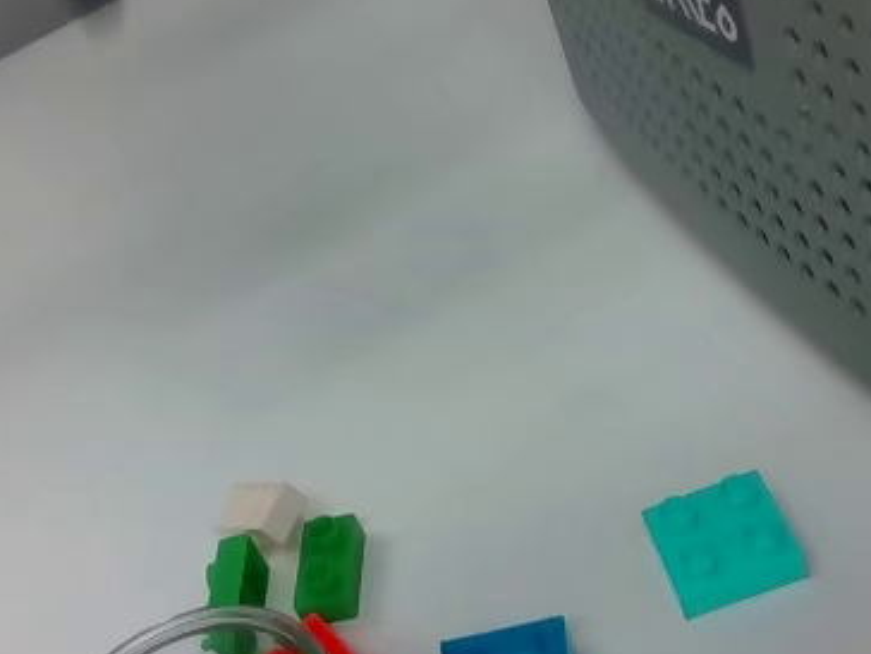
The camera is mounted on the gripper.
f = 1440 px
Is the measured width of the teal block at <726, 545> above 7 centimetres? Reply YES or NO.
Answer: NO
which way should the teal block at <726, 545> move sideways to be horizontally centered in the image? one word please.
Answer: left
